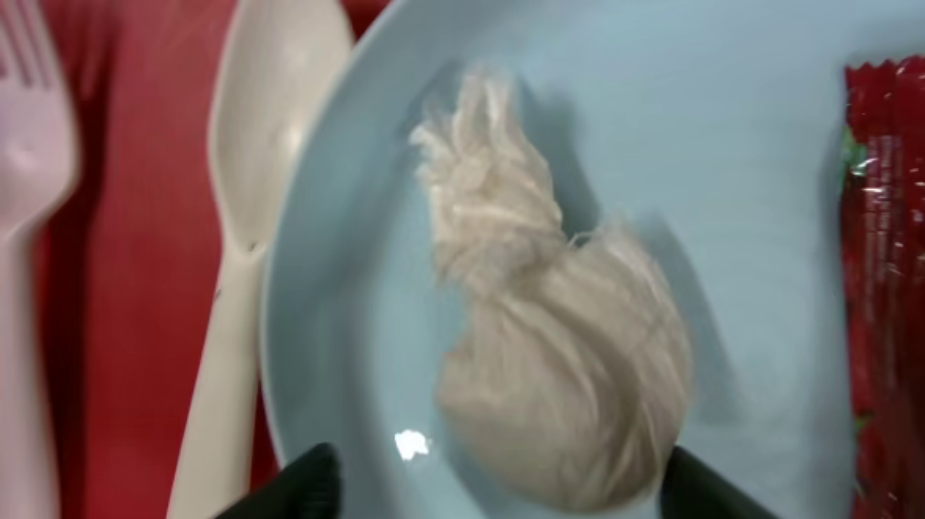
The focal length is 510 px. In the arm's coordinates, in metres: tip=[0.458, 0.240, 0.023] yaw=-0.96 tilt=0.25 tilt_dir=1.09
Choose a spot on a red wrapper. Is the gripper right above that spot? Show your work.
Red wrapper: pixel (924, 187)
Spot straight below the gripper: (497, 468)
Error right in the image ≈ 0.074 m
Error up in the image ≈ 0.052 m
Image right, in the arm's axes = (cos(yaw), sin(yaw)) = (cos(-0.96), sin(-0.96)) = (0.574, -0.819)
Image up, in the arm's axes = (-sin(yaw), cos(yaw)) = (0.819, 0.574)
Move = error right × image right + error up × image up = 0.074 × (0.574, -0.819) + 0.052 × (0.819, 0.574) = (0.085, -0.031) m
Target = tip + move = (0.458, 0.240) + (0.085, -0.031) = (0.543, 0.209) m
Distance to move = √(0.085² + (-0.031)²) = 0.090 m
Lined up (within 0.02 m)? 0.090 ≥ 0.02, so no
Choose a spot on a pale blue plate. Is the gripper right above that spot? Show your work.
Pale blue plate: pixel (683, 96)
Spot straight below the gripper: (497, 468)
Error right in the image ≈ 0.033 m
Error up in the image ≈ 0.068 m
Image right, in the arm's axes = (cos(yaw), sin(yaw)) = (cos(-0.96), sin(-0.96)) = (0.574, -0.819)
Image up, in the arm's axes = (-sin(yaw), cos(yaw)) = (0.819, 0.574)
Move = error right × image right + error up × image up = 0.033 × (0.574, -0.819) + 0.068 × (0.819, 0.574) = (0.075, 0.012) m
Target = tip + move = (0.458, 0.240) + (0.075, 0.012) = (0.533, 0.252) m
Distance to move = √(0.075² + 0.012²) = 0.076 m
Lined up (within 0.02 m)? 0.076 ≥ 0.02, so no
